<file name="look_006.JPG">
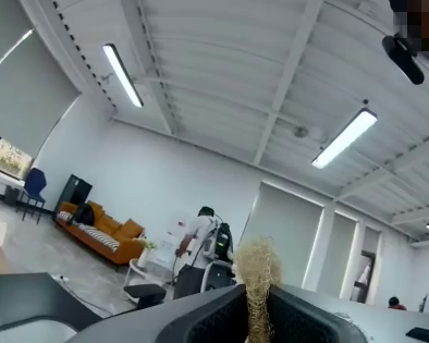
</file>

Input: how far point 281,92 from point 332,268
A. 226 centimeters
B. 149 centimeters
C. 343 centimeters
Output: C.
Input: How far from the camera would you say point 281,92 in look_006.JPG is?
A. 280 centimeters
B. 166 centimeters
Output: B.
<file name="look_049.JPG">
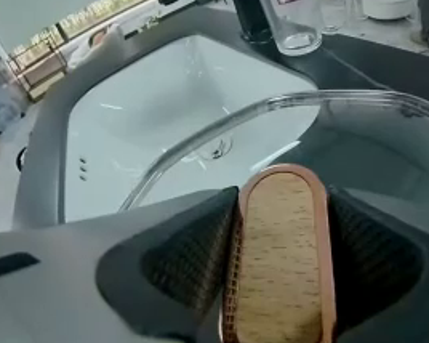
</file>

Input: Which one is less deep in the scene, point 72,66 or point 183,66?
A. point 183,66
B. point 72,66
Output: A.
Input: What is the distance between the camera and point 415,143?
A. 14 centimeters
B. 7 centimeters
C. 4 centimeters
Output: A.
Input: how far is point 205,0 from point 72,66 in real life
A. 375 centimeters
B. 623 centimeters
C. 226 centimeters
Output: C.
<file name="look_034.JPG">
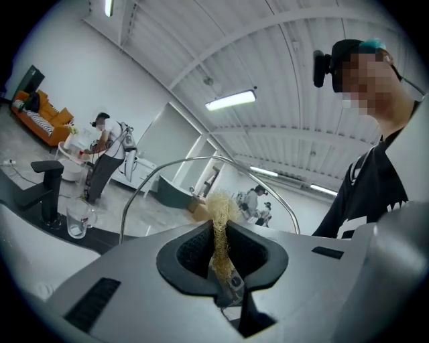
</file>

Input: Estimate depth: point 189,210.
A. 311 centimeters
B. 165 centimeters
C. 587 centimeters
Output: A.
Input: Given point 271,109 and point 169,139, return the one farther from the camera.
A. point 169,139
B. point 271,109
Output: A.
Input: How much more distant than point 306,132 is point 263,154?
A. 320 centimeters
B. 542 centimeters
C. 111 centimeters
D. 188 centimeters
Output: D.
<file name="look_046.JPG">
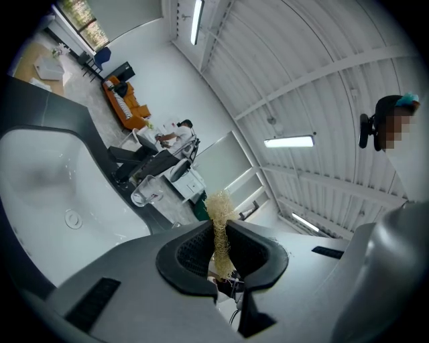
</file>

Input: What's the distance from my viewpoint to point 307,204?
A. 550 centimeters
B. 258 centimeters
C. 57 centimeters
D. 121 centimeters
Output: B.
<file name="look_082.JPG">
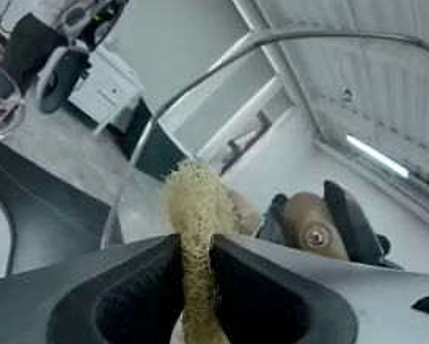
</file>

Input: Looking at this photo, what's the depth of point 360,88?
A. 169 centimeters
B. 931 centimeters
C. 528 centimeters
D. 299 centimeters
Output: D.
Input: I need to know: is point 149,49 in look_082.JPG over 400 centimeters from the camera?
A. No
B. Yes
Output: A.
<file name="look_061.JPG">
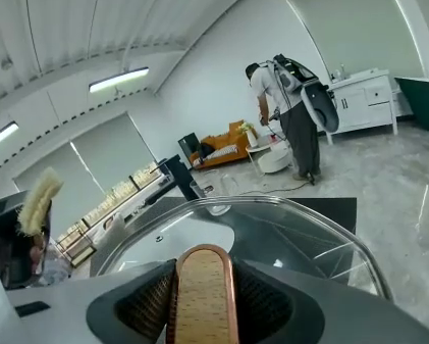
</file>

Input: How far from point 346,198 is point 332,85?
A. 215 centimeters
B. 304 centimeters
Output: A.
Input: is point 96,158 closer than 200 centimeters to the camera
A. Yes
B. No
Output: B.
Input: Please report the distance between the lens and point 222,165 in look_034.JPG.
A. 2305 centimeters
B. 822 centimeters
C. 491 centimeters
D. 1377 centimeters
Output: C.
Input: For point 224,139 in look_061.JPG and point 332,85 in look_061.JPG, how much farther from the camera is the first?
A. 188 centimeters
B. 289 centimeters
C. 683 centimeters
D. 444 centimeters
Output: A.
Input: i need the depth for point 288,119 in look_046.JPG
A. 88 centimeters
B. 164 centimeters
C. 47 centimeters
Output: B.
